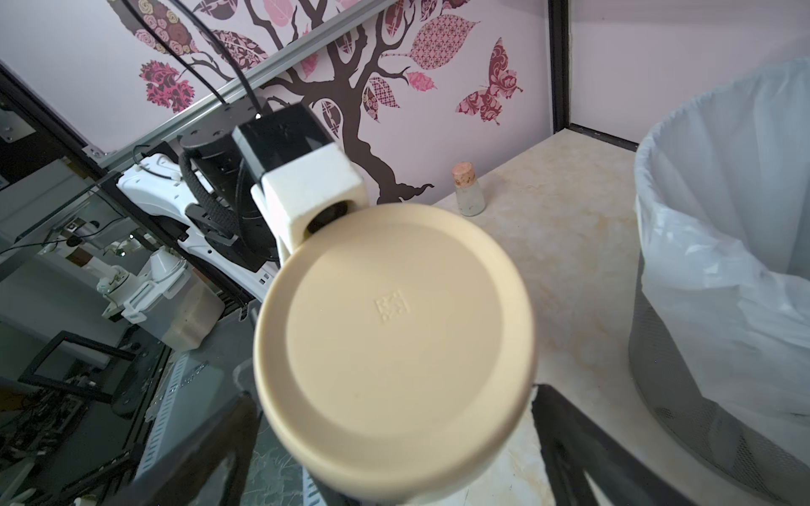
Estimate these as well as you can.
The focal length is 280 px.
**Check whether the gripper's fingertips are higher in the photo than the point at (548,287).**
no

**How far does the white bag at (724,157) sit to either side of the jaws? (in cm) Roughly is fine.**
right by 29 centimeters

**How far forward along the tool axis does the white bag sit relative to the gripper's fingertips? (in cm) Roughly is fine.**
20 centimeters

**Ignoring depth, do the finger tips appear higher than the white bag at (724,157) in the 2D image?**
no

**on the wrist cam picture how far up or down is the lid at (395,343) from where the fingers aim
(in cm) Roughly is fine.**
up by 3 centimeters

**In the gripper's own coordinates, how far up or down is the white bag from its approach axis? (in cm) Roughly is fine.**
up by 4 centimeters

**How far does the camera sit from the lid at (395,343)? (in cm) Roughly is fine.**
7 centimeters

